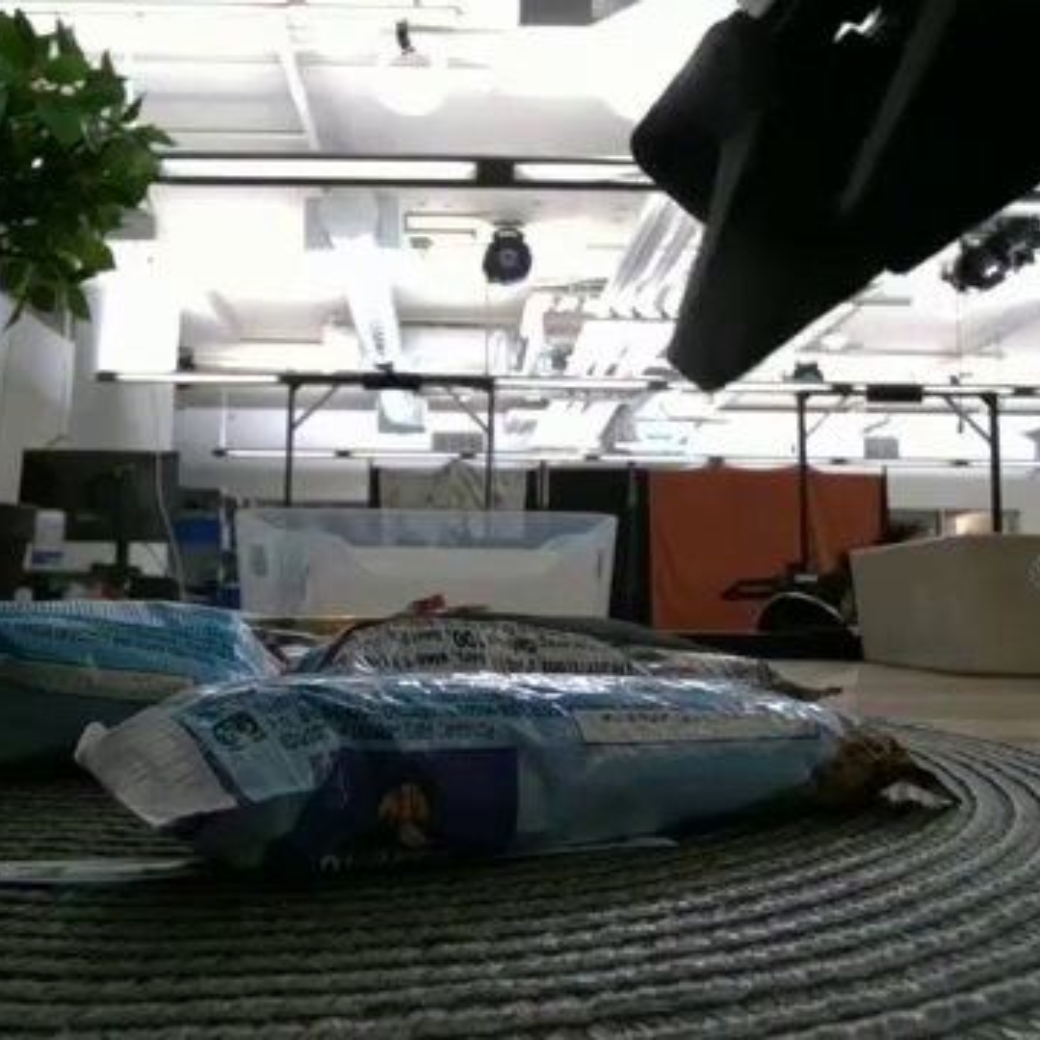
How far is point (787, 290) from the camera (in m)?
0.166
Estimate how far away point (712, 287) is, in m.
0.162
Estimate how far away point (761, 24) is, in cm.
18.1
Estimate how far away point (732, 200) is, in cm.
16.9
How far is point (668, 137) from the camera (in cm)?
24.1
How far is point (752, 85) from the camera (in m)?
0.180
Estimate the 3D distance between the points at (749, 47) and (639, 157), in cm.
6.1
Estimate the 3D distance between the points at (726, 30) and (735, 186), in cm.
3.8
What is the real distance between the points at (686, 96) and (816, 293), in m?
0.064
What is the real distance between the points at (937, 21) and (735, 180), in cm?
5.7
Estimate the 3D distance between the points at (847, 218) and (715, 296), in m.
0.045
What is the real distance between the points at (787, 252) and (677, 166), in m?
0.084
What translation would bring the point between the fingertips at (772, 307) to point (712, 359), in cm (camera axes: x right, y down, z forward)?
-0.3, 0.4, 2.0
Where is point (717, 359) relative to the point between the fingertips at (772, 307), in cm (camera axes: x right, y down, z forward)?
-0.2, 0.4, 2.0
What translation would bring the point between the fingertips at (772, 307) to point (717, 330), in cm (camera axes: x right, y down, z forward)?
-0.2, -0.1, 2.1
